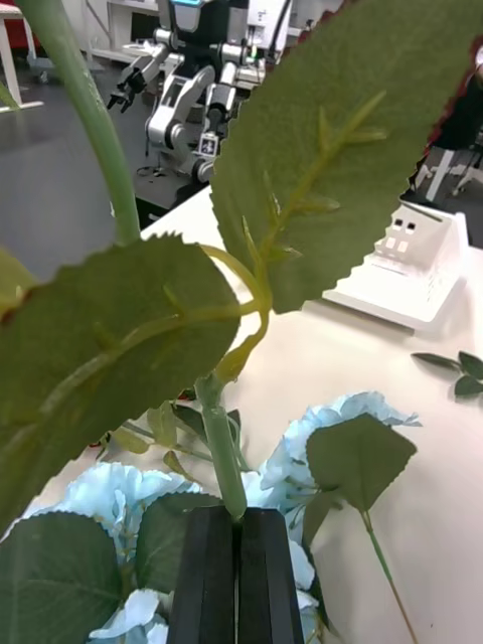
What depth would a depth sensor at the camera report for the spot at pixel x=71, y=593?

That's 26.5 cm.

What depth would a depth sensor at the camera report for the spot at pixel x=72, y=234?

That's 220.7 cm.

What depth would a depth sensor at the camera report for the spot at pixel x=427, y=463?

That's 45.0 cm.

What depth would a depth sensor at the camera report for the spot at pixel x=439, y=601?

That's 34.4 cm.

